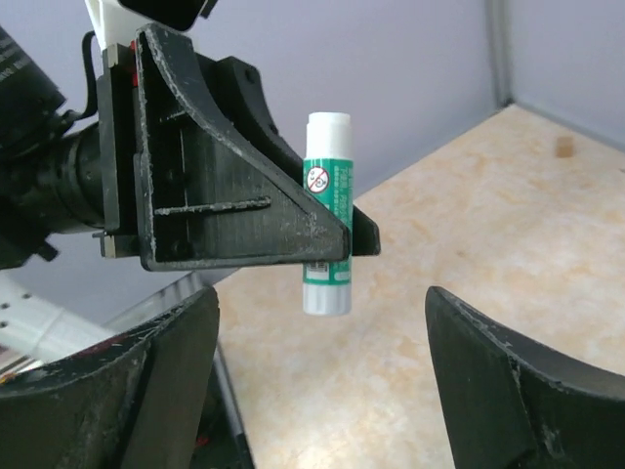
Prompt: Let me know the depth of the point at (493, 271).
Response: 58.5 cm from the camera.

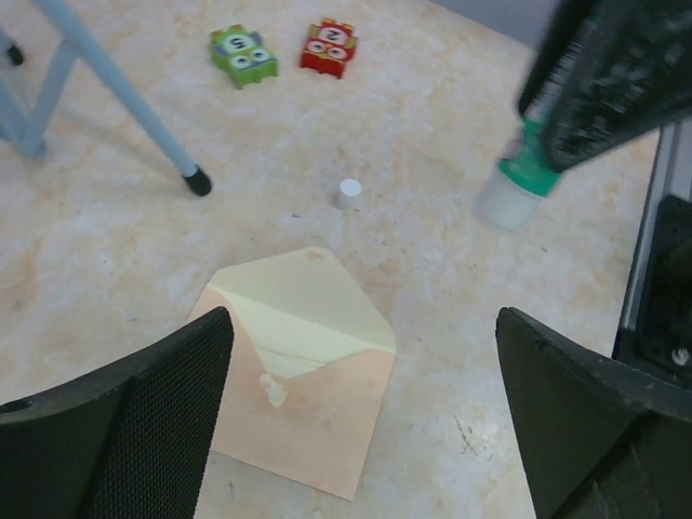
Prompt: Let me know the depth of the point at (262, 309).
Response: 37.6 cm from the camera.

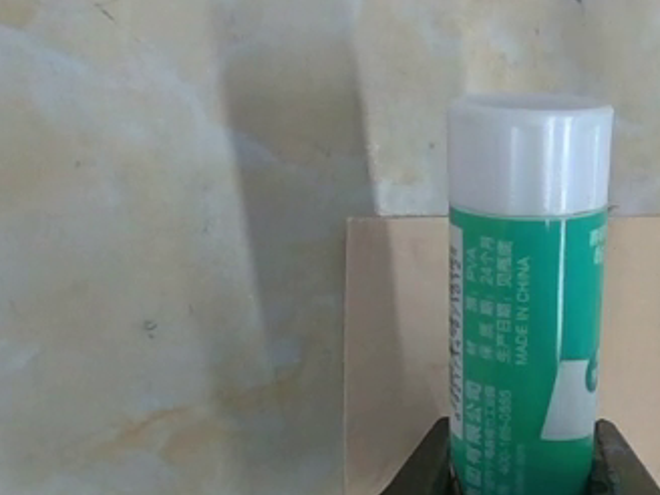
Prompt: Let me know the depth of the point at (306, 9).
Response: 13.6 cm from the camera.

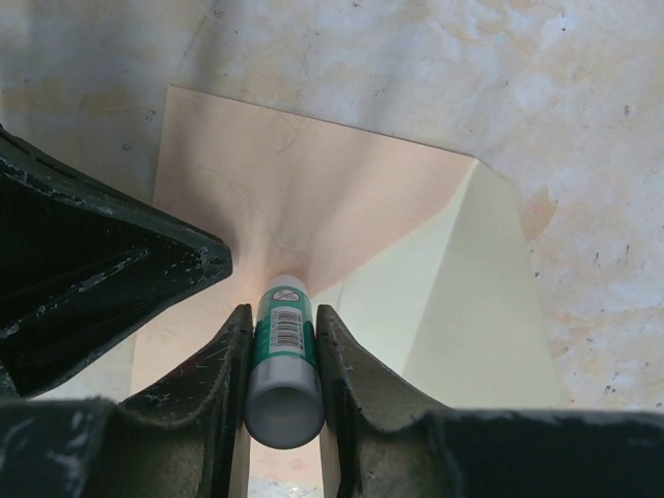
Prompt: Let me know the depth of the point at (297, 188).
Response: 16.6 cm from the camera.

